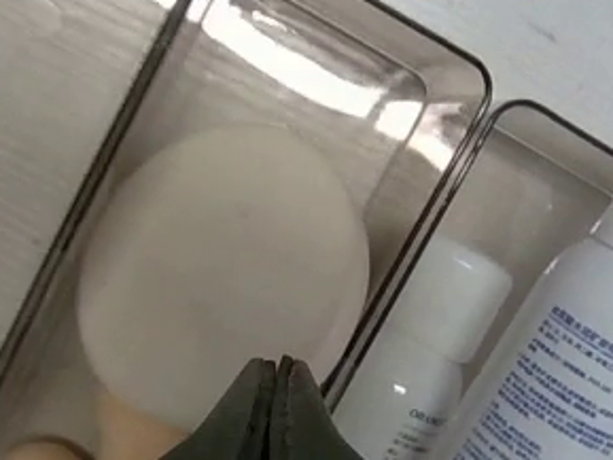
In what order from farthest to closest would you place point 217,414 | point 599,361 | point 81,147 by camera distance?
point 81,147, point 599,361, point 217,414

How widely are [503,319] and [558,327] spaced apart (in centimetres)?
6.2

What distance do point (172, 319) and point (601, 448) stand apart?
4.58 inches

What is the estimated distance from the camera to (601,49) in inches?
10.94

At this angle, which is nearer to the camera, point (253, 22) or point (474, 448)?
point (474, 448)

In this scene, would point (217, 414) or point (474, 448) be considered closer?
point (217, 414)

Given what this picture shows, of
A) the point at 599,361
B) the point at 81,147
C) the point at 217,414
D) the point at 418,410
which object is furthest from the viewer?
the point at 81,147

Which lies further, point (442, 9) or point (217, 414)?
point (442, 9)

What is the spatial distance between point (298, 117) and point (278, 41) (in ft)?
0.08

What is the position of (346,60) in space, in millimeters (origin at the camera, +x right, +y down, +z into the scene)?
(13, -53, 267)

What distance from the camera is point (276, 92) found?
10.47 inches

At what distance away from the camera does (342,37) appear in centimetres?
26.5

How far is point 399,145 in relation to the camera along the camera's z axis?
273 millimetres

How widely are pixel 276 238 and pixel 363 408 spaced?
5.7 cm

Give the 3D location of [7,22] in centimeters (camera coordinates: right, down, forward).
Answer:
(-9.0, -6.2, 25.4)

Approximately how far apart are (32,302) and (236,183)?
0.211ft

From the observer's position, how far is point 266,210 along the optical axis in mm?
229

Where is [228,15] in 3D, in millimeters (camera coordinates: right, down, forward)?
(-24, -65, 260)

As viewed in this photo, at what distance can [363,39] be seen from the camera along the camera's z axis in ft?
0.86

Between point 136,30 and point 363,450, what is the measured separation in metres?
0.14

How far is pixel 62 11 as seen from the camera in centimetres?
25.5

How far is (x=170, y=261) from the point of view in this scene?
0.23 meters

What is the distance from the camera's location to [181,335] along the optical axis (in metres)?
0.23
